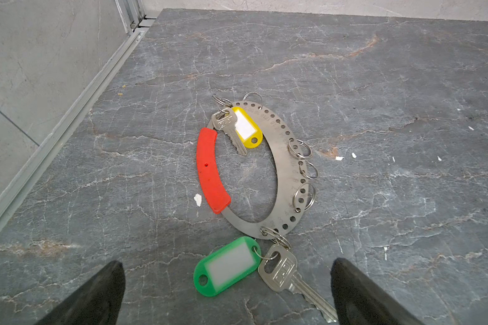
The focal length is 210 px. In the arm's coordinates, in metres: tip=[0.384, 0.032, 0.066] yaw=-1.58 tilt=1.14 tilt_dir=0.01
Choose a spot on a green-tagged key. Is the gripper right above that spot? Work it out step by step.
Green-tagged key: pixel (233, 262)
Where the gripper would land: (230, 295)
Offset right in the picture ≈ 0.003 m
Offset up in the picture ≈ 0.017 m
Picture right, in the arm's axes = (cos(yaw), sin(yaw)) = (cos(-1.58), sin(-1.58)) = (-0.009, -1.000)
Picture up, in the arm's axes = (-sin(yaw), cos(yaw)) = (1.000, -0.009)
Move = offset right * picture right + offset up * picture up = 0.003 * (-0.009, -1.000) + 0.017 * (1.000, -0.009) = (0.017, -0.003) m
New position = tip + move = (0.384, 0.032) + (0.017, -0.003) = (0.401, 0.029) m
Distance to move = sqrt(0.017^2 + (-0.003)^2) = 0.017 m
Lined up (within 0.02 m)? 0.017 < 0.02, so yes
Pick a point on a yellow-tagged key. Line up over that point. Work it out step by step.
Yellow-tagged key: pixel (248, 130)
Where the gripper would land: (230, 295)
Offset right in the picture ≈ 0.020 m
Offset up in the picture ≈ 0.126 m
Picture right, in the arm's axes = (cos(yaw), sin(yaw)) = (cos(-1.58), sin(-1.58)) = (-0.009, -1.000)
Picture up, in the arm's axes = (-sin(yaw), cos(yaw)) = (1.000, -0.009)
Move = offset right * picture right + offset up * picture up = 0.020 * (-0.009, -1.000) + 0.126 * (1.000, -0.009) = (0.126, -0.021) m
New position = tip + move = (0.384, 0.032) + (0.126, -0.021) = (0.510, 0.011) m
Distance to move = sqrt(0.126^2 + (-0.021)^2) = 0.128 m
Lined up before moving (within 0.02 m)? 0.128 >= 0.02, so no
